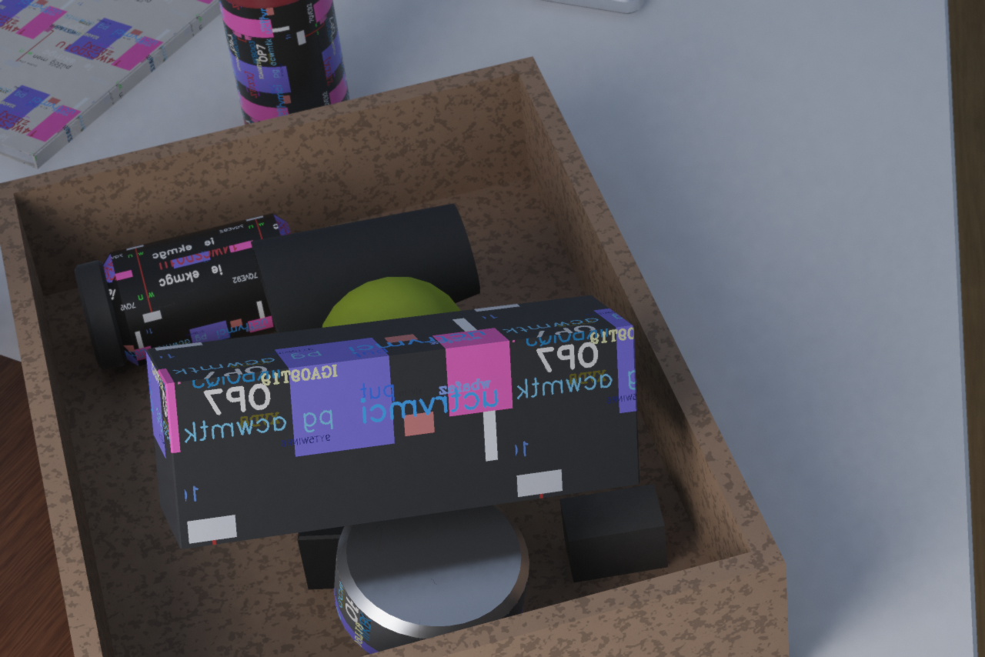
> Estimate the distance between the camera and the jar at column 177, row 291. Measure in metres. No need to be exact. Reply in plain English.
It's about 1.2 meters away.
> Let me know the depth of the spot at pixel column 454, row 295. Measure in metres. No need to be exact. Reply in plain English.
Somewhere near 1.2 meters.
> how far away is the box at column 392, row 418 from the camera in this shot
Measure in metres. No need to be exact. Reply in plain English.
Approximately 1.0 meters.
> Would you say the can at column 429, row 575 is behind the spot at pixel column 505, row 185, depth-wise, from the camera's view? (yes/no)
no
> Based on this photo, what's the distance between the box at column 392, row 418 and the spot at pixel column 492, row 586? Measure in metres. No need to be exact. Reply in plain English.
Roughly 0.1 meters in a straight line.
